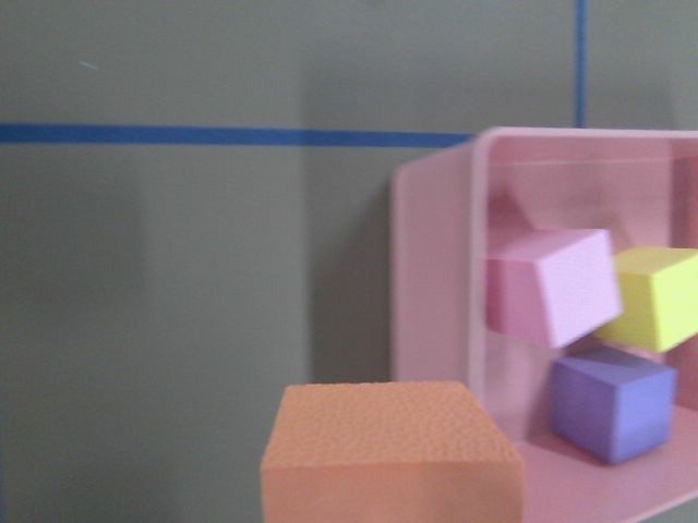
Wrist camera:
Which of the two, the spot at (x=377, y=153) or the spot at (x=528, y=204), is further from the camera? The spot at (x=528, y=204).
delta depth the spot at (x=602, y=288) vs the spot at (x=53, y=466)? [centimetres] 6.4 centimetres.
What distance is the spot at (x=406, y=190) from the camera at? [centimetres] 31.8 centimetres.
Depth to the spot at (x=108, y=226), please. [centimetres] 27.1 centimetres.
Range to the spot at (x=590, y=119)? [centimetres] 40.1 centimetres.
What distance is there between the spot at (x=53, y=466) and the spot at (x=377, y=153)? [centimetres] 26.1 centimetres.
